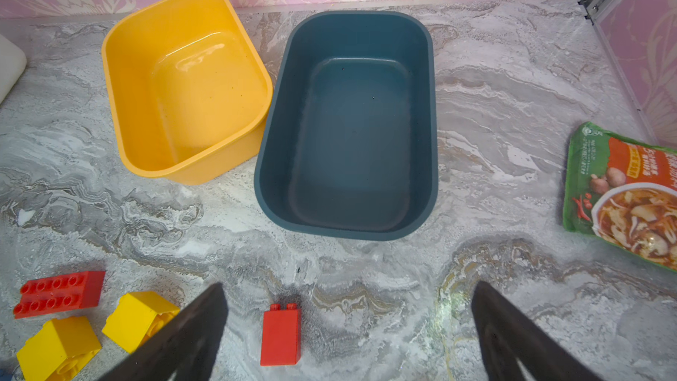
- Which way does the red lego at column 72, row 291 travel if it's shoved outward, away from the photo's middle, left or right?
= left
- To hold on to the yellow tub at column 190, row 89 with a single half-width crop, which side should I cut away, left or right?
= right
